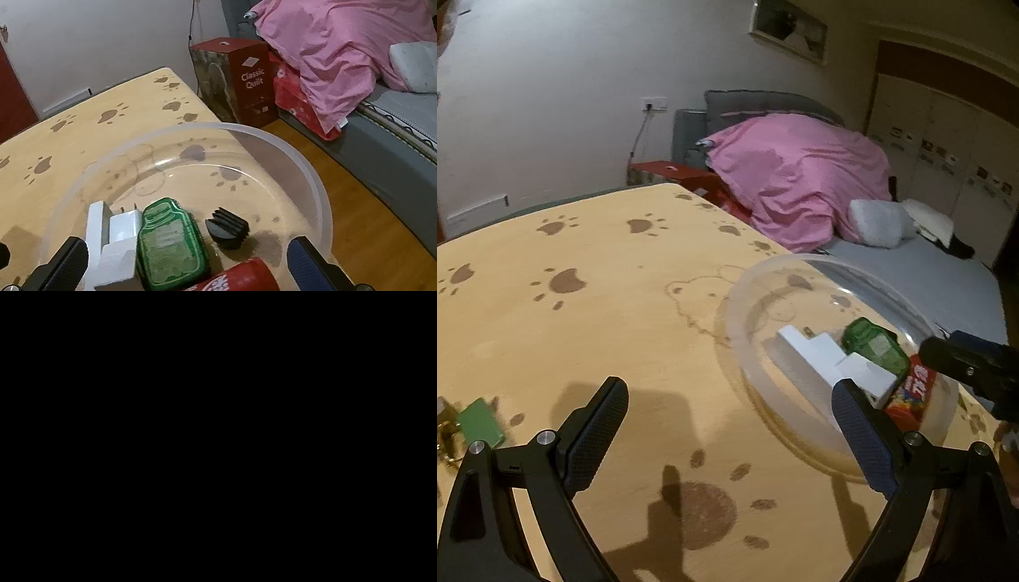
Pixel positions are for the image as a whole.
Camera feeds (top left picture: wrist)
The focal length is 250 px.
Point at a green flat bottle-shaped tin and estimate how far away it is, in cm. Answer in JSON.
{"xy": [171, 248], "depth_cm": 15.5}
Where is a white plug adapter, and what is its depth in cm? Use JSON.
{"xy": [113, 248], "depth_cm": 16.7}
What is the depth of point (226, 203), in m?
0.213
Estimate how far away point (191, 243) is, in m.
0.153
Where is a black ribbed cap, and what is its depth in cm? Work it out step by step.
Position in the image: (228, 226)
Edge pixels: (216, 243), (235, 214)
Span in pixels = √((235 − 216)² + (243 − 214)²) = 35 px
Physical span ≈ 2.4 cm
Depth = focal length × physical span / span in pixels = 250 × 2.4 / 35 = 17.1 cm
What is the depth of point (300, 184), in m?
0.177
